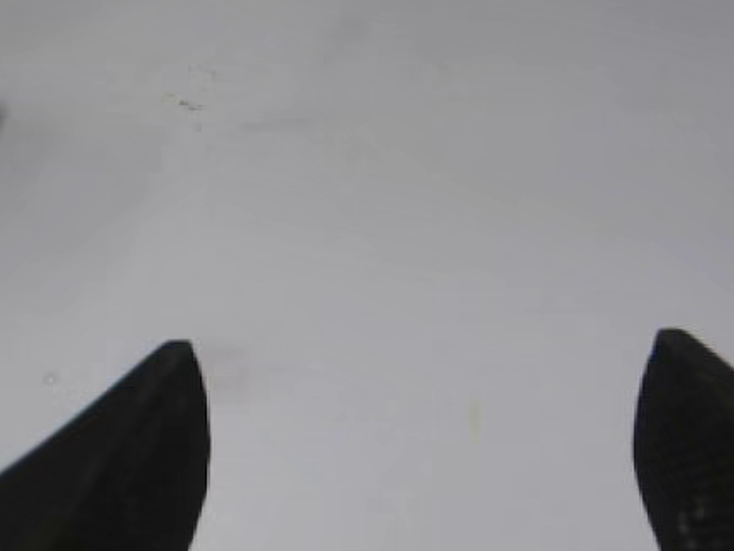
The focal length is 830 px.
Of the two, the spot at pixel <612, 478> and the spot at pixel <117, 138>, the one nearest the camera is the spot at pixel <612, 478>.
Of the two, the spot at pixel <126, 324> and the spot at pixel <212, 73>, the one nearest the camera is the spot at pixel <126, 324>.
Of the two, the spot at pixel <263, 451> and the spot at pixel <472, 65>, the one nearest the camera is the spot at pixel <263, 451>.
